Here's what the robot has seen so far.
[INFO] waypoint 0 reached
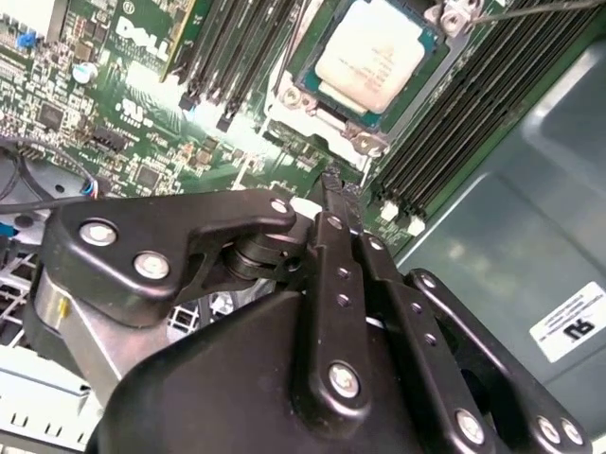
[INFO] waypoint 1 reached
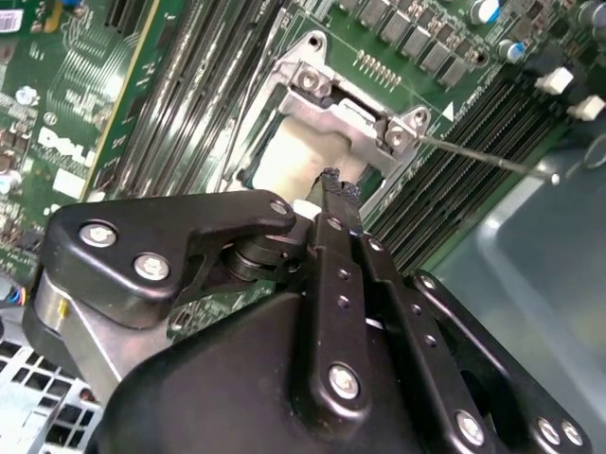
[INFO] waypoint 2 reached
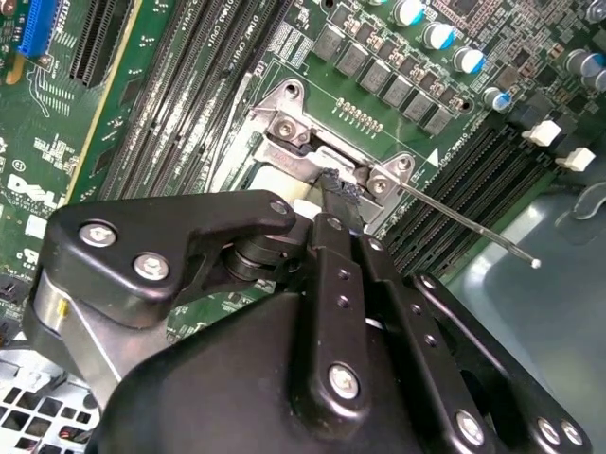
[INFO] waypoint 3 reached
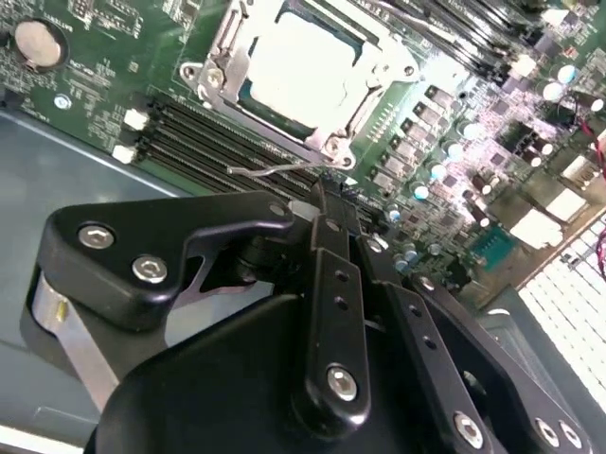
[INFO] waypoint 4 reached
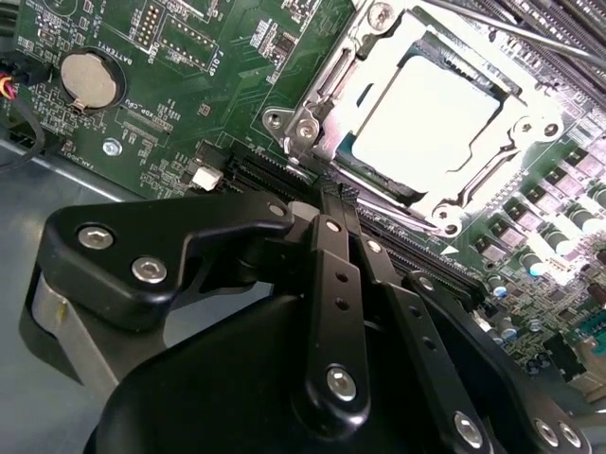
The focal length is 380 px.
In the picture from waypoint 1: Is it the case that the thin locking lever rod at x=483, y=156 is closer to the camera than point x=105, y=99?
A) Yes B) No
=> A
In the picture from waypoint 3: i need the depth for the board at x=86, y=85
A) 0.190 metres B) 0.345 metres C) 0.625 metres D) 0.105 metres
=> A
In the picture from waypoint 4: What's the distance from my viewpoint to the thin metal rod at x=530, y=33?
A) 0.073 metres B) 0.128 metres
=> B
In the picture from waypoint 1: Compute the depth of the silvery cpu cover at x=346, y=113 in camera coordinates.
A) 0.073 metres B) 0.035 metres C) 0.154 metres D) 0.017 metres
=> C
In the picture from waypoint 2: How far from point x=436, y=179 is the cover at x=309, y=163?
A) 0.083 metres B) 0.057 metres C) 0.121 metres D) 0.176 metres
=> B
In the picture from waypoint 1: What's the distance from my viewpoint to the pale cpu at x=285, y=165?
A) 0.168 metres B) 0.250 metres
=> A
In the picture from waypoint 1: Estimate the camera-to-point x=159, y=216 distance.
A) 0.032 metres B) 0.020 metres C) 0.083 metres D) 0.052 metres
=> C
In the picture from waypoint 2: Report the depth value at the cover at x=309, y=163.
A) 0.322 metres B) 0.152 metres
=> B
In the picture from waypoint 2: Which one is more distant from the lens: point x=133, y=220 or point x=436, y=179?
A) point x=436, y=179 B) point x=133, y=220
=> A
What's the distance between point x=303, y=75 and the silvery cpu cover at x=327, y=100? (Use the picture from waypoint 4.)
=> 0.013 metres.
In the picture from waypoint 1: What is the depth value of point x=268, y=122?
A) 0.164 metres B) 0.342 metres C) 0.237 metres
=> A
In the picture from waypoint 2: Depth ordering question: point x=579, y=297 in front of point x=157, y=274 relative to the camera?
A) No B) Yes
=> A
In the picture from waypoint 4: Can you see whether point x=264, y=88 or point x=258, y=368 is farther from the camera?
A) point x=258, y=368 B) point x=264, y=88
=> B
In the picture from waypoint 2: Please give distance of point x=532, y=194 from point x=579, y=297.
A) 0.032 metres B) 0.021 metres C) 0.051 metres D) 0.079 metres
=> C
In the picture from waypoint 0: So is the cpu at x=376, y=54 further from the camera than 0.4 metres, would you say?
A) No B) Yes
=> A
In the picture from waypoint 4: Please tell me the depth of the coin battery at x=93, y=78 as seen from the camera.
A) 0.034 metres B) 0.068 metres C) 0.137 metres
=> C
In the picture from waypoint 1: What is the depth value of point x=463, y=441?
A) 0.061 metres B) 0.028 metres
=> A
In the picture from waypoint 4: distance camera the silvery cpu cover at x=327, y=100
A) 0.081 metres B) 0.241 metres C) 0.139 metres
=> C
